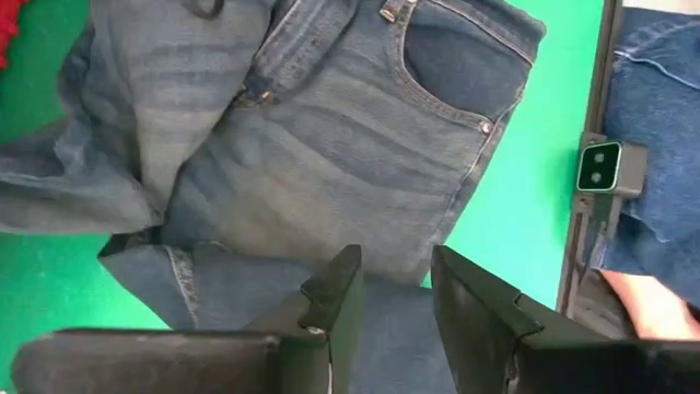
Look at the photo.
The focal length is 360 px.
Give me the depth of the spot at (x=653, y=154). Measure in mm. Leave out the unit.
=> 311
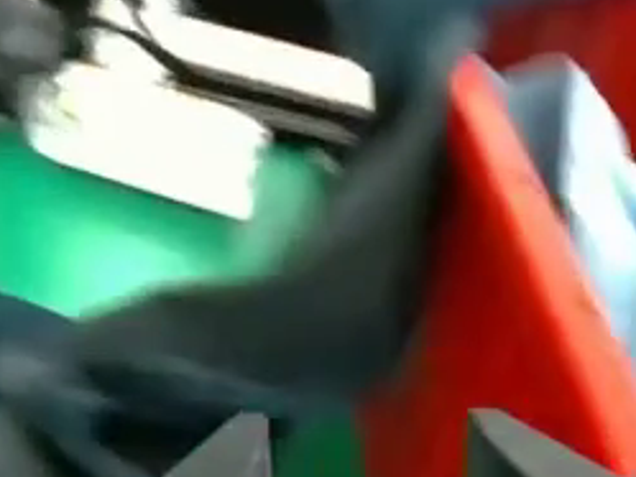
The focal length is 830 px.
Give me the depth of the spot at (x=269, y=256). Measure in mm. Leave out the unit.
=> 573
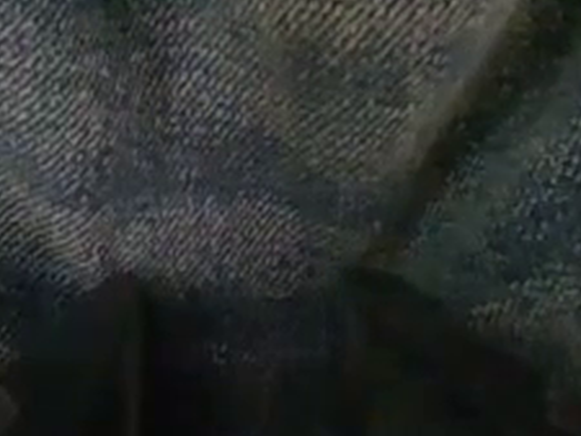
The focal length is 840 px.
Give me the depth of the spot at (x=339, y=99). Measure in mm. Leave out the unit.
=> 102
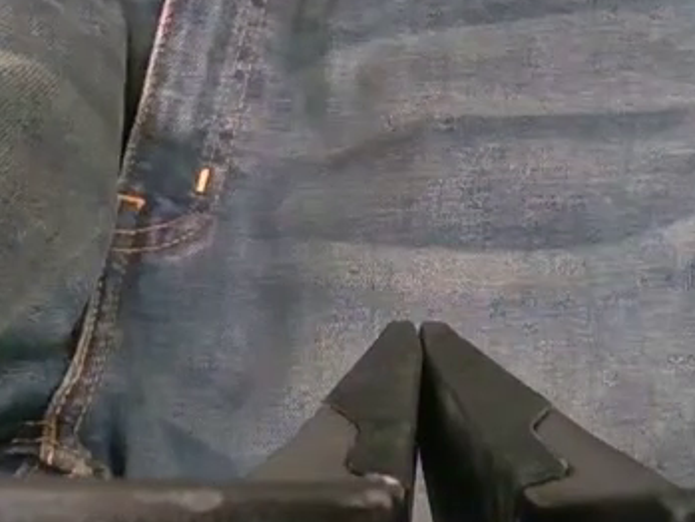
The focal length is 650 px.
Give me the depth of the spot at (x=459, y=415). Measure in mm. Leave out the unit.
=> 75
